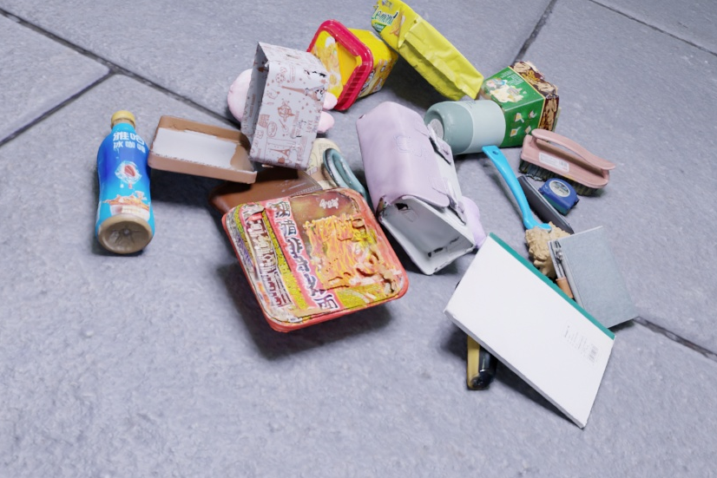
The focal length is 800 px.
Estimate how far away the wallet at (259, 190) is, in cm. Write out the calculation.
Edge pixels: (210, 201), (312, 177)
Physical size across the view ≈ 13.1 cm
Size in pixels = sqrt((312 - 210)^2 + (201 - 177)^2) = 105 px
Distance from the camera = focal length * physical size / size in pixels = 800 * 13.1 / 105 = 99.8 cm
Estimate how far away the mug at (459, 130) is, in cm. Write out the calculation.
Edge pixels: (424, 119), (505, 119)
Physical size across the view ≈ 12.7 cm
Size in pixels = 505 - 424 = 81 px
Distance from the camera = focal length * physical size / size in pixels = 800 * 12.7 / 81 = 125.4 cm
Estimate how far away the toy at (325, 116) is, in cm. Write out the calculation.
Edge pixels: (227, 92), (333, 108)
Physical size across the view ≈ 15.7 cm
Size in pixels = sqrt((333 - 227)^2 + (108 - 92)^2) = 107 px
Distance from the camera = focal length * physical size / size in pixels = 800 * 15.7 / 107 = 117.4 cm
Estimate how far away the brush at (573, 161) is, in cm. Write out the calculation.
Edge pixels: (522, 147), (609, 178)
Physical size across the view ≈ 14.5 cm
Size in pixels = sqrt((609 - 522)^2 + (178 - 147)^2) = 92 px
Distance from the camera = focal length * physical size / size in pixels = 800 * 14.5 / 92 = 126.1 cm
